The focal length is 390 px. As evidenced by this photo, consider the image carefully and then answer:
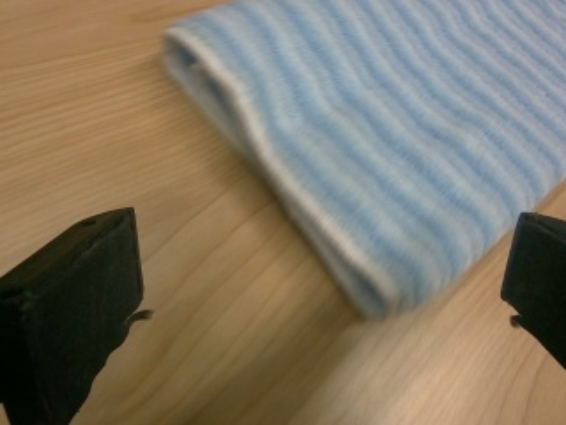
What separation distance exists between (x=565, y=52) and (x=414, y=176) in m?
0.162

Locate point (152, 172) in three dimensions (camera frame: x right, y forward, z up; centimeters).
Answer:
(-4.8, 14.2, 1.5)

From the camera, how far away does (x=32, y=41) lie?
0.510 feet

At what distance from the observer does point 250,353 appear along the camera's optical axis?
12.2 cm

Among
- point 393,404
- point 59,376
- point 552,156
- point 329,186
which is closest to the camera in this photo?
point 59,376

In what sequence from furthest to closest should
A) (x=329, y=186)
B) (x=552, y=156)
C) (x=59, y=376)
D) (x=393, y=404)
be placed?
(x=552, y=156)
(x=329, y=186)
(x=393, y=404)
(x=59, y=376)

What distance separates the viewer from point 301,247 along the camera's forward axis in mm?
142

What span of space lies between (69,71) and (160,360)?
0.118 meters

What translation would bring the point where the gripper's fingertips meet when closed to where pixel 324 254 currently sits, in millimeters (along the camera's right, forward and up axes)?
(4, 26, -8)

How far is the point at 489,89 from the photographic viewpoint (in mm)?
200

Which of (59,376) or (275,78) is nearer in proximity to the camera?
(59,376)

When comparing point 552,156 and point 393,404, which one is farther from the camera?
point 552,156

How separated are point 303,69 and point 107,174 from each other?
0.315 feet

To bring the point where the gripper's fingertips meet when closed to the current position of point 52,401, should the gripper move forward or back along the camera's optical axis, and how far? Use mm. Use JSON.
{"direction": "back", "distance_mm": 52}

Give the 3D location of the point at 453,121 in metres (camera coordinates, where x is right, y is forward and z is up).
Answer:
(0.081, 0.180, 0.043)

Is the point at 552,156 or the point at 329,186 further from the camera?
the point at 552,156

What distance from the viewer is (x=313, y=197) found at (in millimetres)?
144

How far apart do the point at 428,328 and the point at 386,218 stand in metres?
0.043

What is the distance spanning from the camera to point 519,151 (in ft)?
0.585

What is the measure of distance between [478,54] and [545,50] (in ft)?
0.171

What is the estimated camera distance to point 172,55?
0.543 feet

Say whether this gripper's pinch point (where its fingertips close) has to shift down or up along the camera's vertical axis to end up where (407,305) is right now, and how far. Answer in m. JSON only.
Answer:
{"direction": "down", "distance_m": 0.025}

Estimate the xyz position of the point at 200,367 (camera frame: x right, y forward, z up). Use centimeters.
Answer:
(-2.5, 11.7, -4.7)

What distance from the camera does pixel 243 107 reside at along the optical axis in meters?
0.154

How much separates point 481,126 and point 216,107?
0.408 ft

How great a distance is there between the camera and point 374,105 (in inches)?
6.96

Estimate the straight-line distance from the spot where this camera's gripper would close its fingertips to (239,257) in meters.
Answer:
0.035
